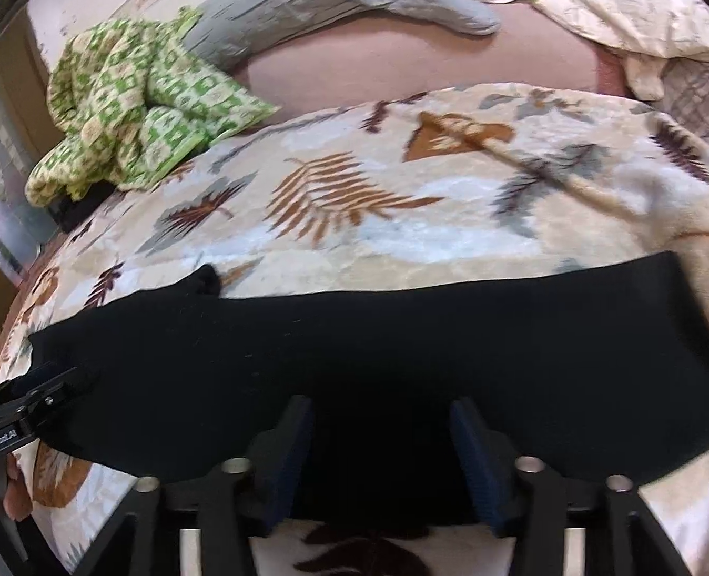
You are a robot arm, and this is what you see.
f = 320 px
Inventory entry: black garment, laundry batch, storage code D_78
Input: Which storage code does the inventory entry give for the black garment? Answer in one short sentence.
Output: The storage code for the black garment is D_78.
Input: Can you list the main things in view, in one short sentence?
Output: I can see a black cloth, a leaf-patterned cover, a green and white floral cloth, a grey cloth item, a pinkish cushioned surface and dark gripper parts.
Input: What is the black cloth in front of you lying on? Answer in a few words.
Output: A cream leaf-patterned cover
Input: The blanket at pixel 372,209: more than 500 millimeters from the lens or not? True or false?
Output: false
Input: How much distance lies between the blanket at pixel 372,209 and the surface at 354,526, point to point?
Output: 212 millimeters
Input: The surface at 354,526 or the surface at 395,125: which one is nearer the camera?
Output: the surface at 354,526
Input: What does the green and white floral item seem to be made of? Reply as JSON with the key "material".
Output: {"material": "fabric"}
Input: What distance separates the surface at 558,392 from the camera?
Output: 108 millimeters
